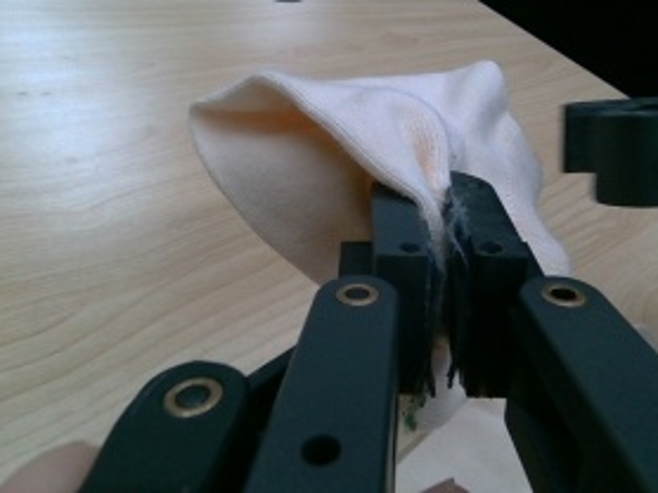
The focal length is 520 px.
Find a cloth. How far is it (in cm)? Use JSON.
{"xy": [297, 136], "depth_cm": 10.5}
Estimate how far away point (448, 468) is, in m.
0.17
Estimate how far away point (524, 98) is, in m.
0.42
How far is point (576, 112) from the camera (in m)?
0.16
